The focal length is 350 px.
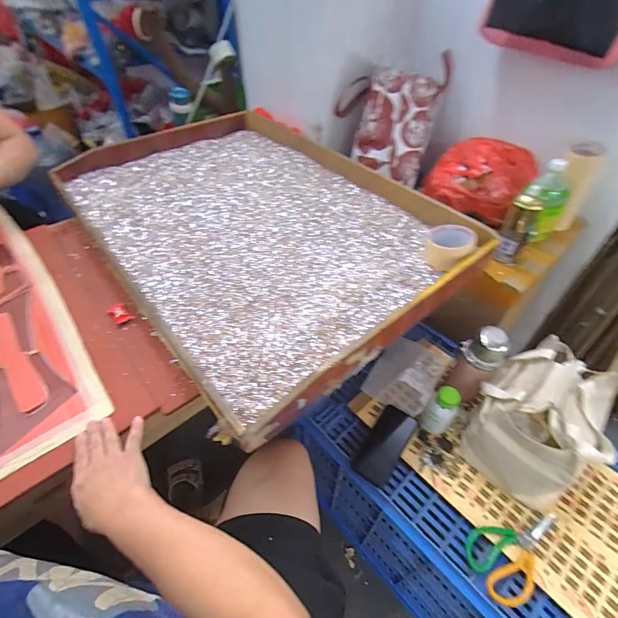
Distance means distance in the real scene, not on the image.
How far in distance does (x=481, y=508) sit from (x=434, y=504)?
85 mm

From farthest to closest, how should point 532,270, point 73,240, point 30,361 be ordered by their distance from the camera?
point 532,270, point 73,240, point 30,361

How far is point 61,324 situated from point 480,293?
879 mm

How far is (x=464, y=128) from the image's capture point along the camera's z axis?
1.174 m

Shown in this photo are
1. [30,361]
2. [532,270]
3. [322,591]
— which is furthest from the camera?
[532,270]

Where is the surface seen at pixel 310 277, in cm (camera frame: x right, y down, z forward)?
(0.3, -6.2, 69.1)

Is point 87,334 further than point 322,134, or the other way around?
point 322,134

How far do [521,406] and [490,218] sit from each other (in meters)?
0.557

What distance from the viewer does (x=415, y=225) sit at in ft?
2.570

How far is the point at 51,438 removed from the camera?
476 millimetres

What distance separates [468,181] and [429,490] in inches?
31.80

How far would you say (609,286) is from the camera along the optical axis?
1051 millimetres

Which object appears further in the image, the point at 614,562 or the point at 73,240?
the point at 73,240

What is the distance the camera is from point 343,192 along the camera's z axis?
2.958ft

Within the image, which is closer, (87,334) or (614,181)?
(87,334)

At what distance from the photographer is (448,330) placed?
95.2 cm

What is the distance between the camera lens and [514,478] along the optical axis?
0.654m

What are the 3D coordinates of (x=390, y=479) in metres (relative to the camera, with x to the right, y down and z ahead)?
(0.168, 0.351, 0.723)

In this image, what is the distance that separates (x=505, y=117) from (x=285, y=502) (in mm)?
1241

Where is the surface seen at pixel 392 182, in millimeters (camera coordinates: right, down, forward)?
(197, -299, 832)

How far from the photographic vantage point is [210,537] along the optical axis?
32.6cm

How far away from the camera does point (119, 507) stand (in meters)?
0.358

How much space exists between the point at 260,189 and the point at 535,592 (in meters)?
1.019
